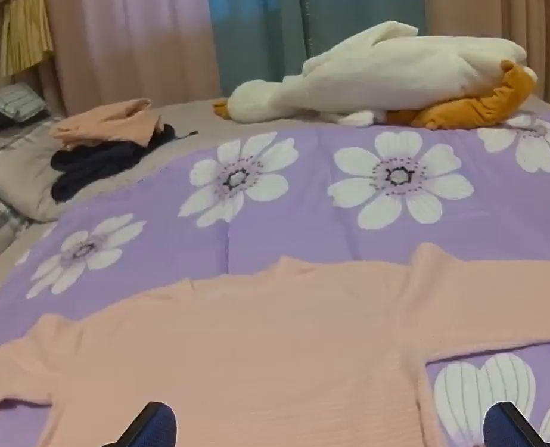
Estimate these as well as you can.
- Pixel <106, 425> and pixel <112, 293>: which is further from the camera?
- pixel <112, 293>
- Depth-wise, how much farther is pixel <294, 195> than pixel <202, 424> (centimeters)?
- approx. 33.9cm
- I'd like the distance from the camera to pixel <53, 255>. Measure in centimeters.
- approx. 66.5cm
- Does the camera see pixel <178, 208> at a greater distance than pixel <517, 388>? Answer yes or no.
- yes
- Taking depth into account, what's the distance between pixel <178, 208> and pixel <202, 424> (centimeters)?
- approx. 49.0cm
